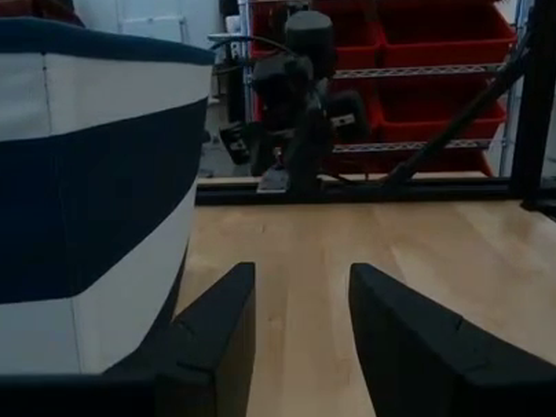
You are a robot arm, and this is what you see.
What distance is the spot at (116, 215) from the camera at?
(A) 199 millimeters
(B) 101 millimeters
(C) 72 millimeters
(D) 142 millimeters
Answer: A
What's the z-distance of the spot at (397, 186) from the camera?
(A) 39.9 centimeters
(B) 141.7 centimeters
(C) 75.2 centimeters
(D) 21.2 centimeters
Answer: C
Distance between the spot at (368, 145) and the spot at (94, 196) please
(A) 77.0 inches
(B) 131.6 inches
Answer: A
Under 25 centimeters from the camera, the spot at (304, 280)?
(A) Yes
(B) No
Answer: B
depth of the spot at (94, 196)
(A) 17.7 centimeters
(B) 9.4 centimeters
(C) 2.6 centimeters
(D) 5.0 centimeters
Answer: A
